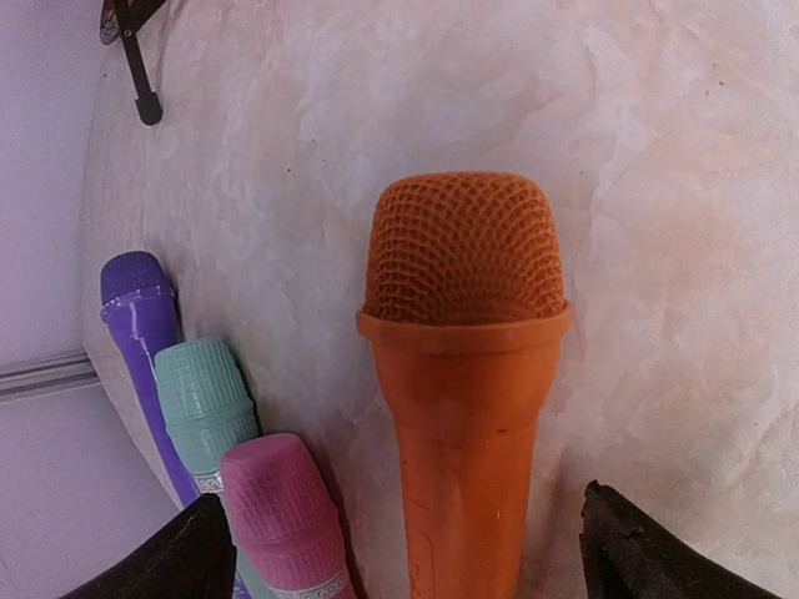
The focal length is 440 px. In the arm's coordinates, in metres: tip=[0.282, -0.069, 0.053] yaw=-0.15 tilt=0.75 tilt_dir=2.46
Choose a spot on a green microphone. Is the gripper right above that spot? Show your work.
Green microphone: pixel (206, 399)
Where the gripper would land: (416, 511)
Offset right in the picture ≈ -0.121 m
Offset up in the picture ≈ 0.000 m
Picture right, in the arm's axes = (cos(yaw), sin(yaw)) = (cos(-0.15), sin(-0.15)) = (0.989, -0.149)
Picture up, in the arm's axes = (-sin(yaw), cos(yaw)) = (0.149, 0.989)
Move = offset right × picture right + offset up × picture up = -0.121 × (0.989, -0.149) + 0.000 × (0.149, 0.989) = (-0.120, 0.018) m
Target = tip + move = (0.282, -0.069) + (-0.120, 0.018) = (0.162, -0.051) m
Distance to move = √((-0.120)² + 0.018²) = 0.121 m
Lined up (within 0.02 m)? 0.121 ≥ 0.02, so no
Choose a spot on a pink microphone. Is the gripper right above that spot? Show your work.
Pink microphone: pixel (281, 512)
Where the gripper would land: (416, 511)
Offset right in the picture ≈ -0.070 m
Offset up in the picture ≈ -0.034 m
Picture right, in the arm's axes = (cos(yaw), sin(yaw)) = (cos(-0.15), sin(-0.15)) = (0.989, -0.149)
Picture up, in the arm's axes = (-sin(yaw), cos(yaw)) = (0.149, 0.989)
Move = offset right × picture right + offset up × picture up = -0.070 × (0.989, -0.149) + (-0.034) × (0.149, 0.989) = (-0.074, -0.023) m
Target = tip + move = (0.282, -0.069) + (-0.074, -0.023) = (0.208, -0.092) m
Distance to move = √((-0.074)² + (-0.023)²) = 0.077 m
Lined up (within 0.02 m)? 0.077 ≥ 0.02, so no
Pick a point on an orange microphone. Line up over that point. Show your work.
Orange microphone: pixel (465, 374)
Where the gripper would land: (416, 511)
Offset right in the picture ≈ 0.016 m
Offset up in the picture ≈ 0.038 m
Picture right, in the arm's axes = (cos(yaw), sin(yaw)) = (cos(-0.15), sin(-0.15)) = (0.989, -0.149)
Picture up, in the arm's axes = (-sin(yaw), cos(yaw)) = (0.149, 0.989)
Move = offset right × picture right + offset up × picture up = 0.016 × (0.989, -0.149) + 0.038 × (0.149, 0.989) = (0.021, 0.035) m
Target = tip + move = (0.282, -0.069) + (0.021, 0.035) = (0.303, -0.034) m
Distance to move = √(0.021² + 0.035²) = 0.041 m
Lined up before moving (within 0.02 m)? 0.041 ≥ 0.02, so no
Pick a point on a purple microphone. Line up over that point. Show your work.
Purple microphone: pixel (137, 312)
Where the gripper would land: (416, 511)
Offset right in the picture ≈ -0.196 m
Offset up in the picture ≈ 0.034 m
Picture right, in the arm's axes = (cos(yaw), sin(yaw)) = (cos(-0.15), sin(-0.15)) = (0.989, -0.149)
Picture up, in the arm's axes = (-sin(yaw), cos(yaw)) = (0.149, 0.989)
Move = offset right × picture right + offset up × picture up = -0.196 × (0.989, -0.149) + 0.034 × (0.149, 0.989) = (-0.189, 0.063) m
Target = tip + move = (0.282, -0.069) + (-0.189, 0.063) = (0.093, -0.006) m
Distance to move = √((-0.189)² + 0.063²) = 0.199 m
Lined up before moving (within 0.02 m)? 0.199 ≥ 0.02, so no
